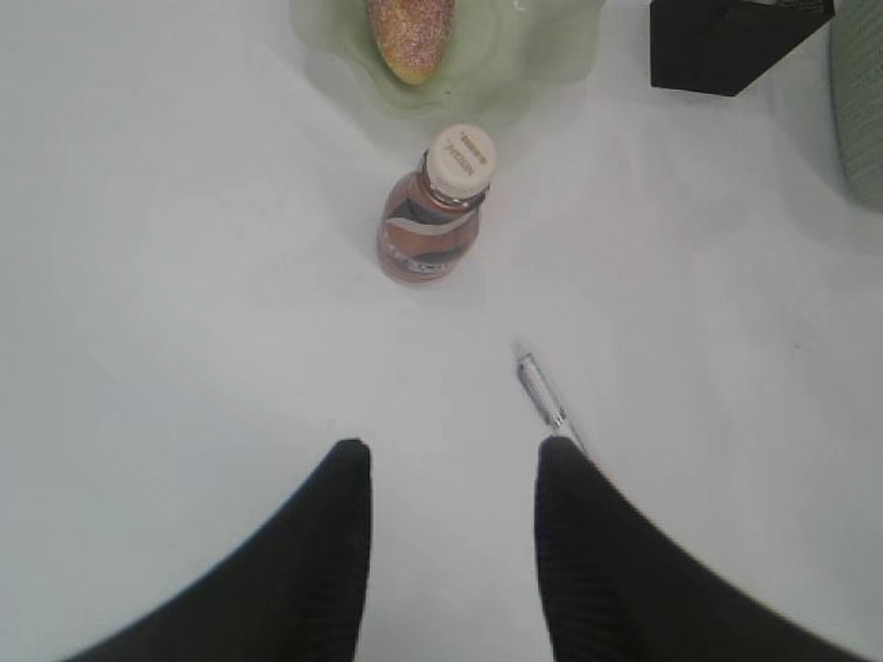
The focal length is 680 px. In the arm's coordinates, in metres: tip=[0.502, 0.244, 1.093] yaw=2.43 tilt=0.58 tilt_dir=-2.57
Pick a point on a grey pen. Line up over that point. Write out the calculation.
Grey pen: pixel (531, 378)
Where the gripper would land: (354, 447)
Error right in the image ≈ 0.119 m
Error up in the image ≈ 0.046 m
Image right, in the arm's axes = (cos(yaw), sin(yaw)) = (cos(2.43), sin(2.43)) = (-0.757, 0.653)
Image up, in the arm's axes = (-sin(yaw), cos(yaw)) = (-0.653, -0.757)
Move = error right × image right + error up × image up = 0.119 × (-0.757, 0.653) + 0.046 × (-0.653, -0.757) = (-0.120, 0.043) m
New position = tip + move = (0.502, 0.244) + (-0.120, 0.043) = (0.382, 0.287) m
Length of the move = √((-0.120)² + 0.043²) = 0.127 m
Lined up before the move (within 0.02 m)? 0.127 ≥ 0.02, so no
